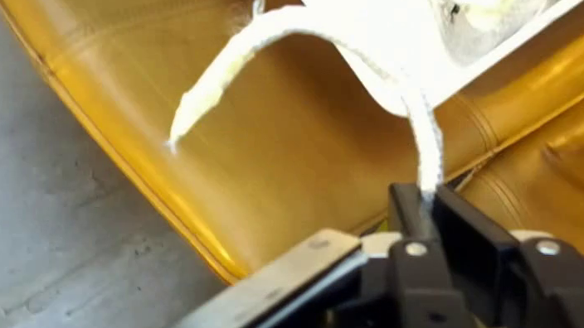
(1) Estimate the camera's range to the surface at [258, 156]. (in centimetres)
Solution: approx. 37.3 cm
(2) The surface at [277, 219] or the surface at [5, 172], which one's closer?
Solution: the surface at [277, 219]
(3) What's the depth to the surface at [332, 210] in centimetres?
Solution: approx. 37.9 cm
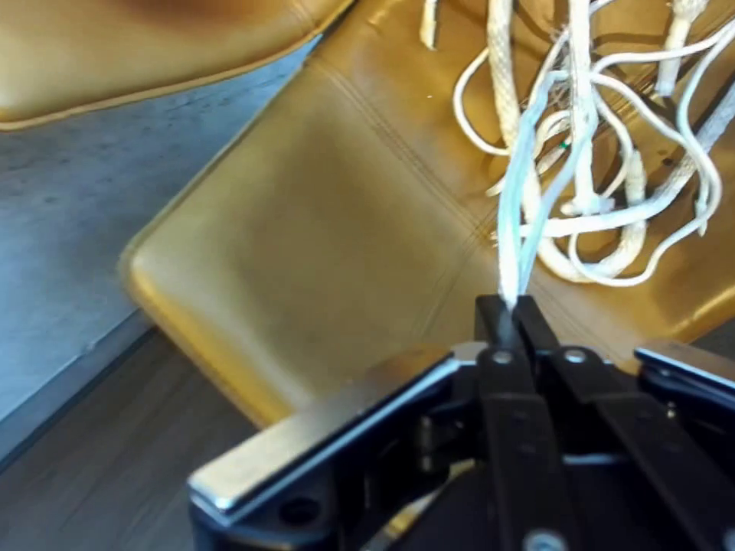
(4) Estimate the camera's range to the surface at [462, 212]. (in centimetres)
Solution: approx. 49.3 cm
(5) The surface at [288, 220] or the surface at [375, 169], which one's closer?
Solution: the surface at [288, 220]
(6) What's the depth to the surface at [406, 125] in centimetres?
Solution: approx. 47.4 cm
